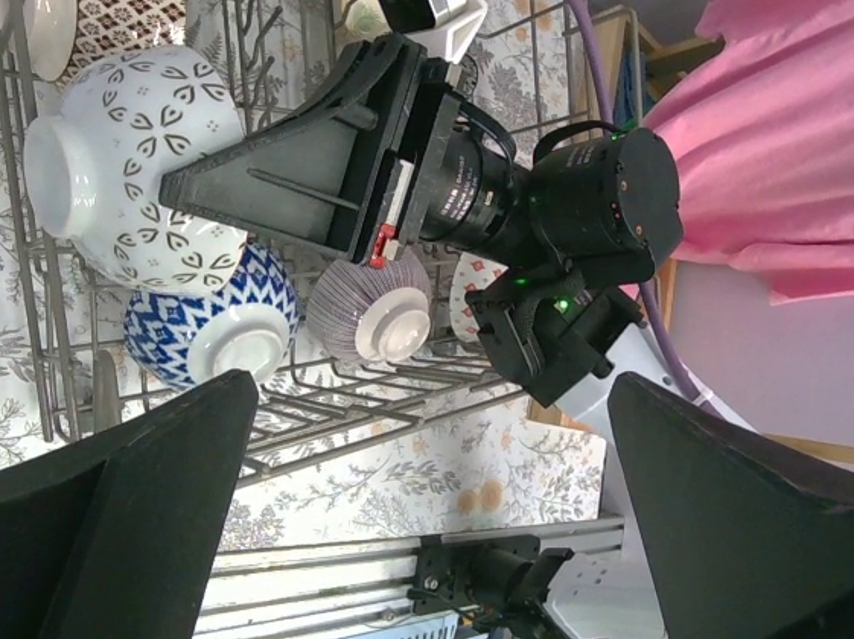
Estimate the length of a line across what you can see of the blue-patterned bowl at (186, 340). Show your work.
Physical size ≈ 10.3 cm
Edge pixels: (139, 364), (295, 295)
Size in pixels = √((295 − 139)² + (364 − 295)²) = 171 px
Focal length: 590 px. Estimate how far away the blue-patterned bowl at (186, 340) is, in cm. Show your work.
Depth = focal length × physical size / size in pixels = 590 × 10.3 / 171 = 35.5 cm
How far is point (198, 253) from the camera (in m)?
0.250
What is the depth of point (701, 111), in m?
0.663
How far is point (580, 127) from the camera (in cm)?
33.3
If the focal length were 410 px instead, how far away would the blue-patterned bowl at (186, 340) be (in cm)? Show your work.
Depth = focal length × physical size / size in pixels = 410 × 10.3 / 171 = 24.7 cm
